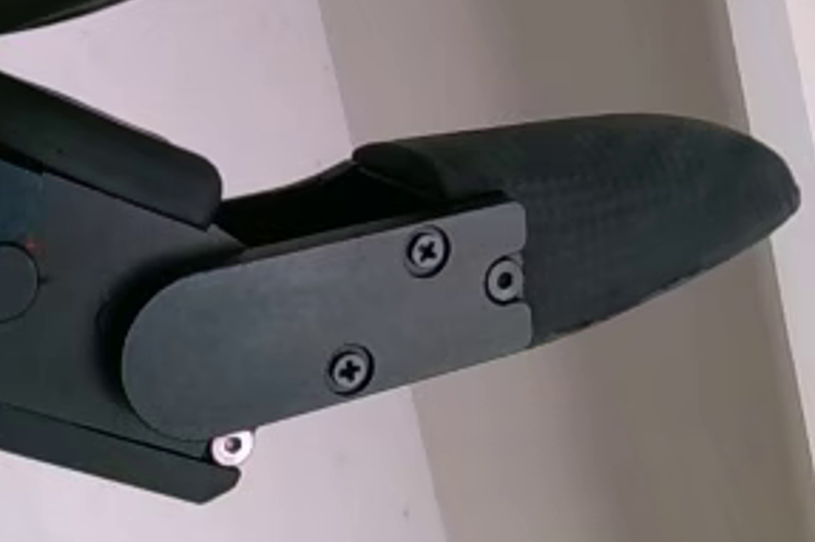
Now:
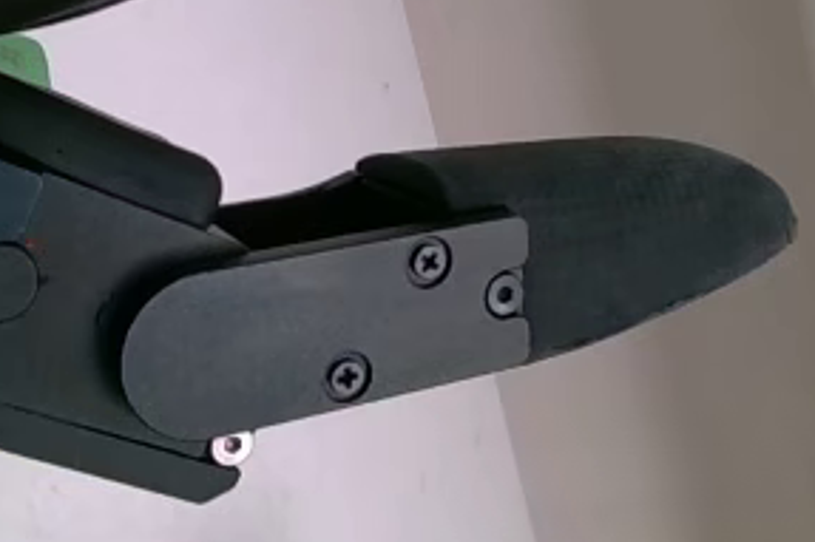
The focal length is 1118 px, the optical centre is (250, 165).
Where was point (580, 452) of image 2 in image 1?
[510, 521]
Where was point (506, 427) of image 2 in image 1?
[437, 496]
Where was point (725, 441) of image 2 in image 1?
[651, 510]
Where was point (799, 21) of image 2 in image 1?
[719, 101]
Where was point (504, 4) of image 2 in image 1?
[435, 78]
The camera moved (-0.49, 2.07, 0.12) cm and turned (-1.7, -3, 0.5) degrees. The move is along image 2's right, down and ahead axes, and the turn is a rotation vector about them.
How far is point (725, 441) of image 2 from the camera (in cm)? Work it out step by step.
Same point in image 1: (651, 510)
Lens distortion: small
Without the rotation = (651, 510) rotated by (1.7, 3, -0.5) degrees = (717, 477)
Disparity in y = 477 - 441 = 36 px
Pixels from centre = 477 - 165 = 312 px
Depth = (focal length · move down - pixels from centre · move ahead) / disparity = (1118 · 2.07 - 312 · 0.12) / 36 = (2314.26 - 37.44) / 36 = 2276.82 / 36 = 63.2 cm
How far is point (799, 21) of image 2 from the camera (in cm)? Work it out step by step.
Same point in image 1: (719, 101)
Lens distortion: small
Without the rotation = (719, 101) rotated by (1.7, 3, -0.5) degrees = (790, 61)
Disparity in y = 61 - 21 = 40 px
Pixels from centre = 61 - 165 = -104 px
Depth = (focal length · move down - pixels from centre · move ahead) / disparity = (1118 · 2.07 - (-104) · 0.12) / 40 = (2314.26 - (-12.48)) / 40 = 2326.74 / 40 = 58.2 cm
